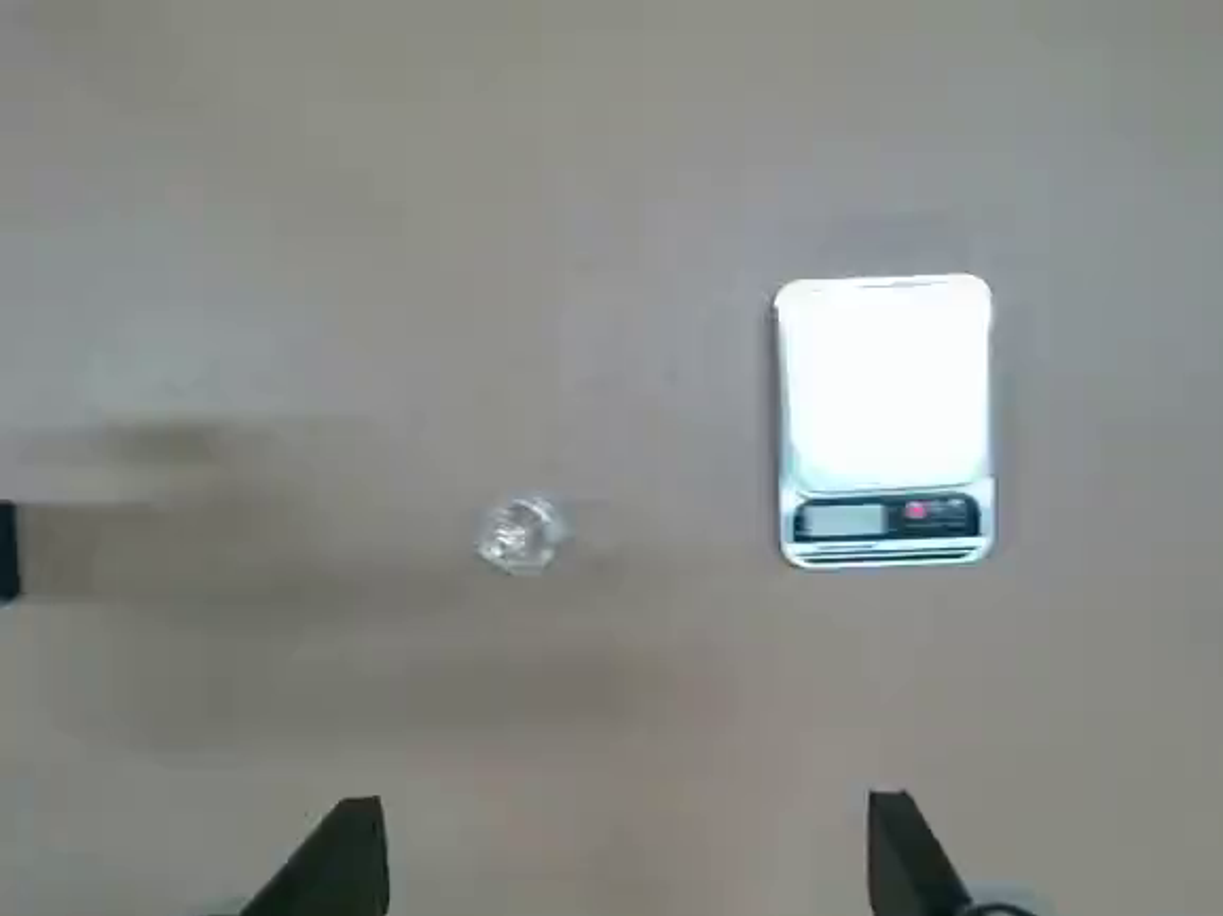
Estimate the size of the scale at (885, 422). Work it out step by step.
Real size ≈ 20.3 cm
Edge pixels: (882, 278), (888, 566)
Size in the image = sqrt((888 - 882)^2 + (566 - 278)^2) = 288 px
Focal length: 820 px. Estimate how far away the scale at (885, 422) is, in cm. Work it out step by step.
Depth = focal length * real size / size in the image = 820 * 20.3 / 288 = 57.8 cm
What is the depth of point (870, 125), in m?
0.576
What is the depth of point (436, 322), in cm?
59.7
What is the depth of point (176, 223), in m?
0.592
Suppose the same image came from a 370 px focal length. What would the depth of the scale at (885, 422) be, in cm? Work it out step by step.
Depth = focal length * real size / size in the image = 370 * 20.3 / 288 = 26.1 cm
